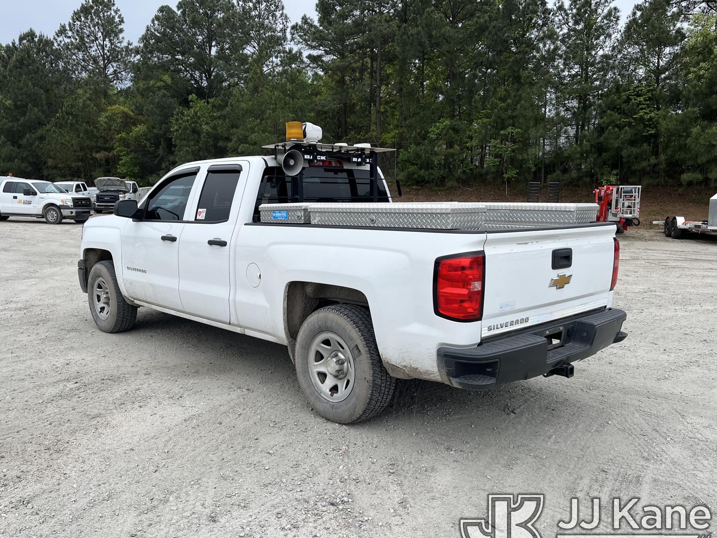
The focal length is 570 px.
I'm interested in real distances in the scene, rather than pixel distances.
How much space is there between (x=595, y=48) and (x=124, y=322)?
95.5 feet

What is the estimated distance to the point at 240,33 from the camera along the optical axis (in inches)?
1706

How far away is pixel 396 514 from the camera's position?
2990mm

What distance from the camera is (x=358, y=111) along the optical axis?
37.6 meters

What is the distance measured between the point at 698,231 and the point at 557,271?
18.3 meters

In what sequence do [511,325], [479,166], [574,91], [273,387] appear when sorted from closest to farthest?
[511,325]
[273,387]
[574,91]
[479,166]

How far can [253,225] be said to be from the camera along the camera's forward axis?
4.59 metres

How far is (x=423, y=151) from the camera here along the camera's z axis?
108ft

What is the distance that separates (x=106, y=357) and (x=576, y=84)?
93.6ft

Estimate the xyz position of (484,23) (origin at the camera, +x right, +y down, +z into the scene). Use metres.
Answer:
(6.83, -13.27, 30.95)

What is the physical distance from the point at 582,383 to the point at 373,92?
33112mm

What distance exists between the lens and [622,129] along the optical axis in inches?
1110

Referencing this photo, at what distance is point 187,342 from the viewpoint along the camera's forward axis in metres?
6.19

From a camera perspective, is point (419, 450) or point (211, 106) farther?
point (211, 106)

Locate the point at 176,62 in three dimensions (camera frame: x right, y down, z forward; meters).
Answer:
(-14.63, -16.59, 45.80)

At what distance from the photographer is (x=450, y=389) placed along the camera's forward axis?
189 inches

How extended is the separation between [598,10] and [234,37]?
1031 inches

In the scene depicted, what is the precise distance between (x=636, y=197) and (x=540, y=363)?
20.3 meters

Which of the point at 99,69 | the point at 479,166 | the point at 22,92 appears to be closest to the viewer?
the point at 479,166

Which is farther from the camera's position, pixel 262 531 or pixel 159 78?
pixel 159 78

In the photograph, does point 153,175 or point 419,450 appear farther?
point 153,175

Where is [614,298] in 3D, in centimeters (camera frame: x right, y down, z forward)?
(411, 47, 915)

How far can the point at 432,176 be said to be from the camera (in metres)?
34.3
